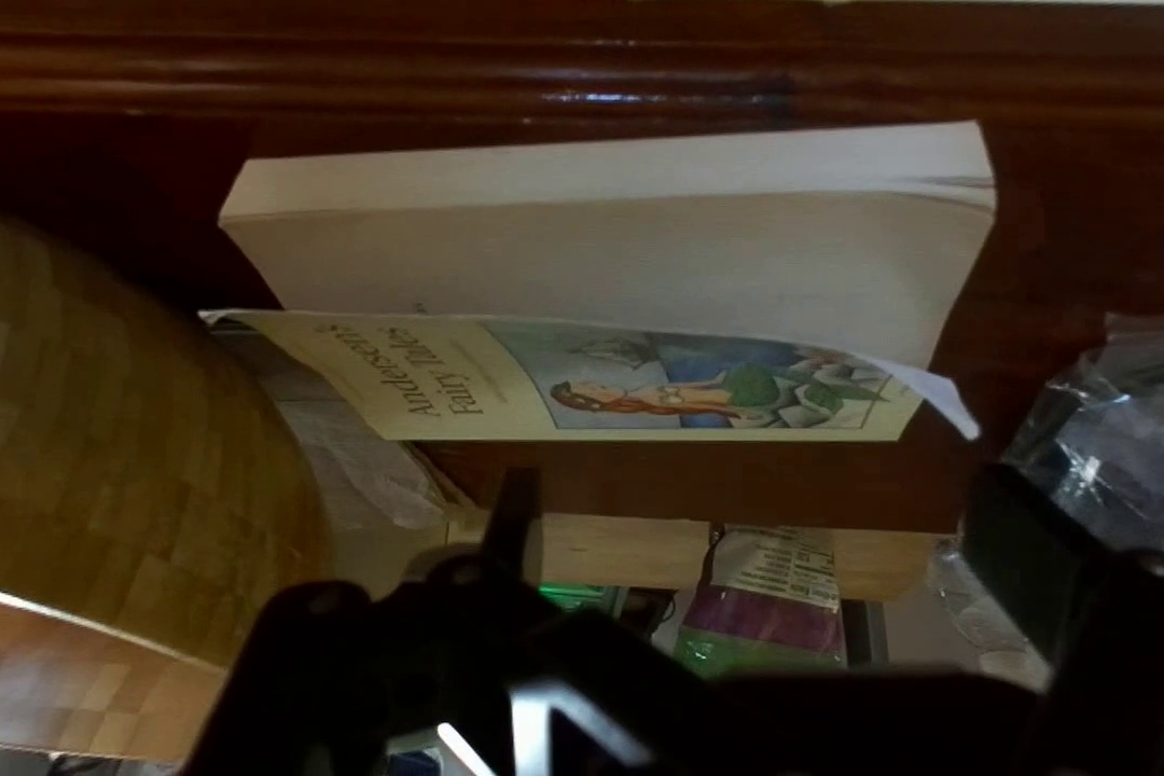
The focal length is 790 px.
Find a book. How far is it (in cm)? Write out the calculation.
Location: (799, 238)
Opposite edges: (221, 220), (964, 279)
Span in pixels = √((964 − 221)² + (279 − 220)²) = 745 px
Physical span ≈ 20.0 cm
Distance from the camera = focal length × physical span ÷ span in pixels = 790 × 20.0 ÷ 745 = 21.2 cm
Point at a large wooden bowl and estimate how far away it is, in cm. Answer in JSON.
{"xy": [118, 504], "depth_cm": 17.4}
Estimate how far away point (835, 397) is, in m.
0.277
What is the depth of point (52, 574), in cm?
15.9
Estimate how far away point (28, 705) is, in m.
0.331
